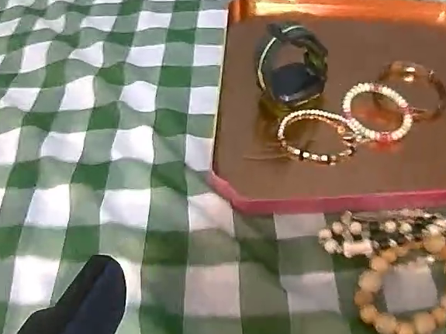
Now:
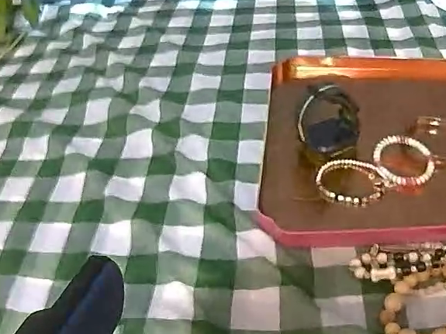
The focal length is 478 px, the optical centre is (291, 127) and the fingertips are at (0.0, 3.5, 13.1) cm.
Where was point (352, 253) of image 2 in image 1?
[321, 222]
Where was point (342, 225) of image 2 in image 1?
[309, 189]
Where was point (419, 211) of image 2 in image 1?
[395, 172]
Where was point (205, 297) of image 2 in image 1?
[154, 277]
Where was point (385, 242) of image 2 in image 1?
[359, 208]
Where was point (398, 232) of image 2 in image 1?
[373, 197]
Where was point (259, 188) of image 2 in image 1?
[213, 144]
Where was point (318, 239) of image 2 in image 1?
[282, 205]
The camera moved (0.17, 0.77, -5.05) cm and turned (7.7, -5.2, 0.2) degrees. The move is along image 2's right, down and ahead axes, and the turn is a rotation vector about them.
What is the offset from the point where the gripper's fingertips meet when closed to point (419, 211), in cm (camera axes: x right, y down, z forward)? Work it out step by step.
Match in image 1: (395, 172)
Lens distortion: too large to triangulate
Estimated depth: about 36.9 cm
Right of the camera: about 10.2 cm
Down from the camera: about 6.7 cm
Offset = (right, down, depth) - fingertips = (10.2, 6.7, 36.9) - (0.0, 3.5, 13.1) = (10.2, 3.2, 23.8) cm
If I closed now, would that point be between the fingertips? no
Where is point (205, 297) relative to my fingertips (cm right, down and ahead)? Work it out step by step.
Match in image 1: (154, 277)
Lens distortion: significant, but it mostly cancels in the depth
Without the rotation = (154, 277) rotated by (-7.7, 5.2, -0.2) degrees = (195, 347)
Shift in y = 347 - 297 = 50 px
Pixels from centre = 347 - 127 = 220 px
Depth = (focal length * move down - pixels from centre * move ahead) / shift = (478 * 0.77 - 220 * (-5.05)) / 50 = (368.06 - (-1111)) / 50 = 1479.06 / 50 = 29.6 cm
Right of the camera: about -5.7 cm
Down from the camera: about 11.1 cm
Offset = (right, down, depth) - fingertips = (-5.7, 11.1, 29.6) - (0.0, 3.5, 13.1) = (-5.7, 7.6, 16.5) cm
If I closed now, would that point be between the fingertips? no
